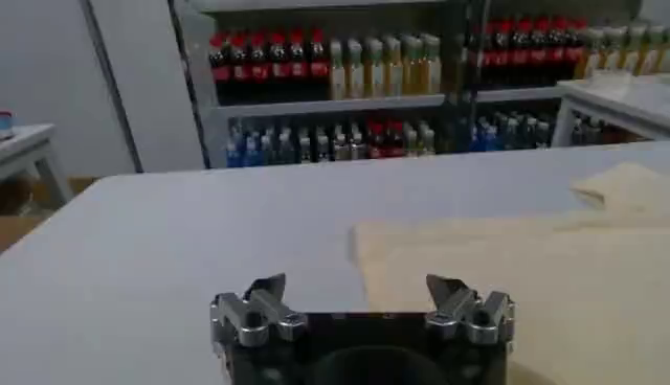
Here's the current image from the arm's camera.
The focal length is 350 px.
The distance from the camera to pixel (90, 144) is 6.5 ft.
From where the picture was taken, pixel (119, 94) is about 6.2 ft away.
Pixel (29, 30) is at a depth of 5.6 ft.
From where the picture was taken, pixel (4, 279) is about 1.2 ft away.
The Euclidean distance from pixel (29, 30) to pixel (430, 198) measures 7.3 ft.
The picture puts pixel (376, 135) at a depth of 4.6 ft.
Pixel (430, 198) appears at a camera distance of 1.6 ft.
